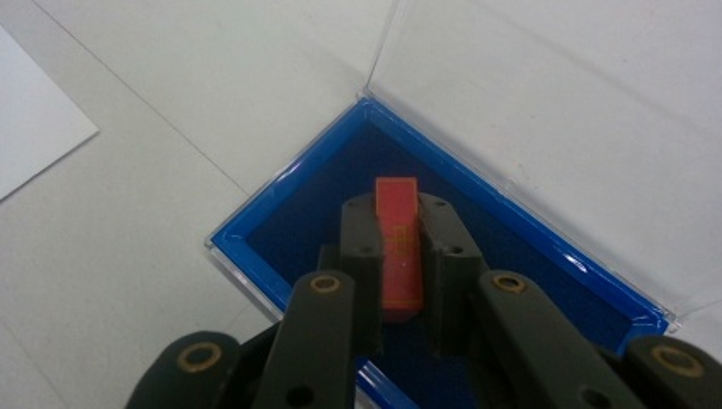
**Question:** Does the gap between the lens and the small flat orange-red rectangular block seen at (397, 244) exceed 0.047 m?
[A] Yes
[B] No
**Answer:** A

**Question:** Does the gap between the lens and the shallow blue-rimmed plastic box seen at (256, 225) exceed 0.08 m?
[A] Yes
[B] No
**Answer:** A

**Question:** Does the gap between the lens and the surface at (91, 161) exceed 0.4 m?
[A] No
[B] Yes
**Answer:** A

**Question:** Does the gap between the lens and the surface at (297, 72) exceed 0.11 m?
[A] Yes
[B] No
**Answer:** A

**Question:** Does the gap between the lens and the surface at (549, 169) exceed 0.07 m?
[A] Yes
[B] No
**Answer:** A

